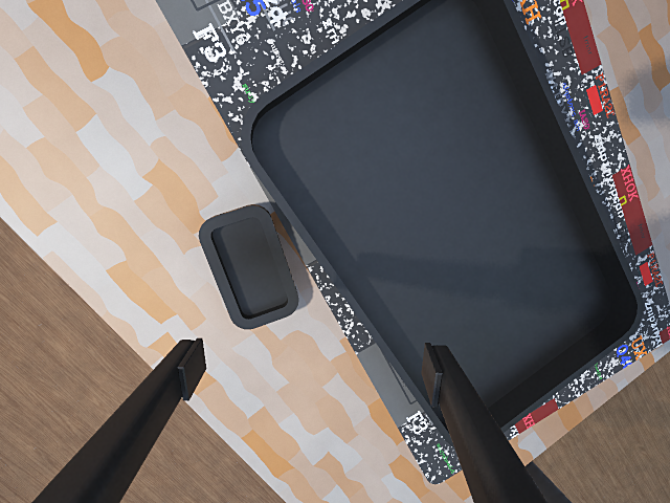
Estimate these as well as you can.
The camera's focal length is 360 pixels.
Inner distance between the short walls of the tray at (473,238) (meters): 0.308
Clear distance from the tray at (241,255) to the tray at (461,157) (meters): 0.009
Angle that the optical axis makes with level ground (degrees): 75
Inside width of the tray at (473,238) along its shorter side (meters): 0.193
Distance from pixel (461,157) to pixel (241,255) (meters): 0.181
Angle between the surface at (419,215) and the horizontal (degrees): 0
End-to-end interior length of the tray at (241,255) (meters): 0.069
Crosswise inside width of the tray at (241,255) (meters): 0.035
